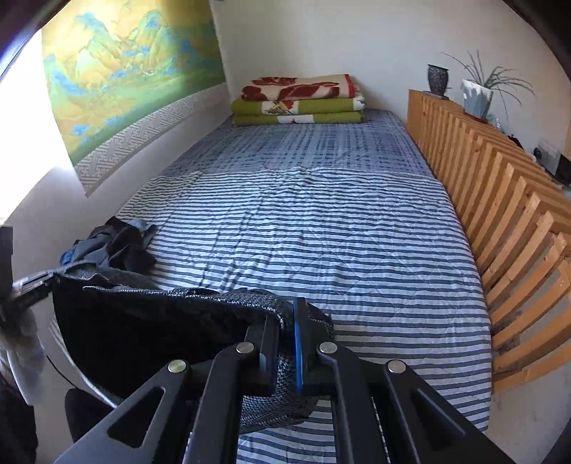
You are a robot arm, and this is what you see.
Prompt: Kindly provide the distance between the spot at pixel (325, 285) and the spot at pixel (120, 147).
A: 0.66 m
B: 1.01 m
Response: B

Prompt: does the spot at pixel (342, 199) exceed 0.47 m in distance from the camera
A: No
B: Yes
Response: B

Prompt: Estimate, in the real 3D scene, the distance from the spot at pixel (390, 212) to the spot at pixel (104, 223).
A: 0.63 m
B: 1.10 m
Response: B

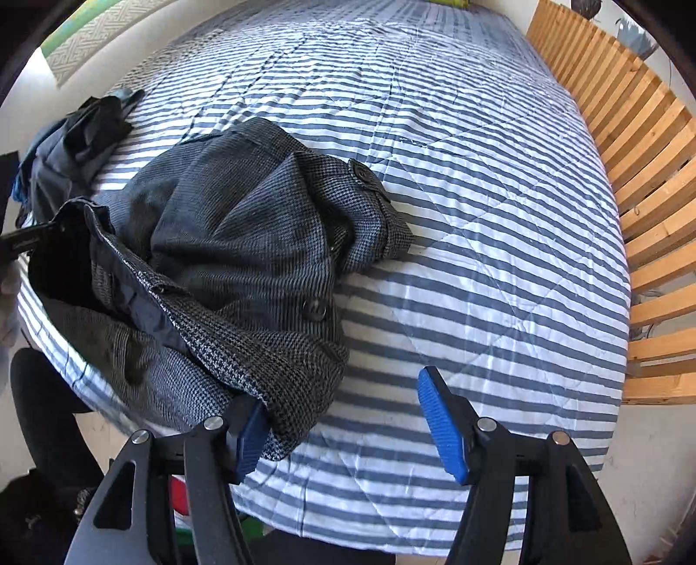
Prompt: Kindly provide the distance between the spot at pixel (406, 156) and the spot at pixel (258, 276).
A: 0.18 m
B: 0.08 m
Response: A

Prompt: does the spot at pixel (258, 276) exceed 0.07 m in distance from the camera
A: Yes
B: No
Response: A

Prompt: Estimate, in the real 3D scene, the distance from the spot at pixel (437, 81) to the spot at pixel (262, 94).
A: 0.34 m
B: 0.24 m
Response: B

